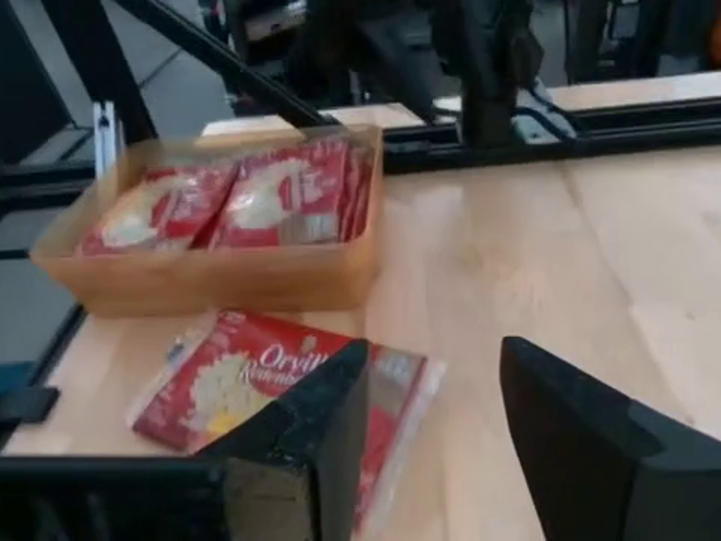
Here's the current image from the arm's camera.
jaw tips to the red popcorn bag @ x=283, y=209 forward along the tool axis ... 262 millimeters
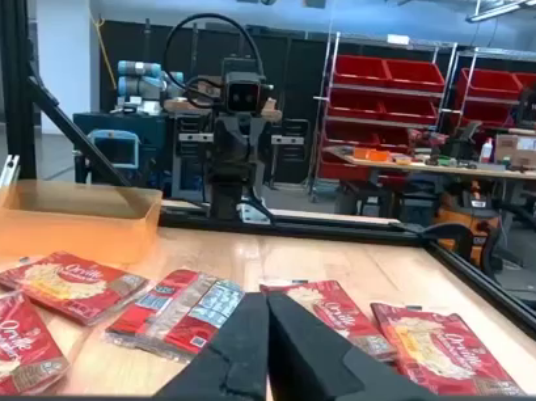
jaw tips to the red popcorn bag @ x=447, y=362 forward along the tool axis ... 235 millimeters
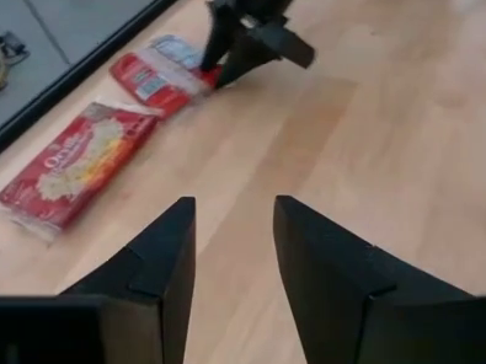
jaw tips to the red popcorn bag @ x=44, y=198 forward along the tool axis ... 244 millimeters
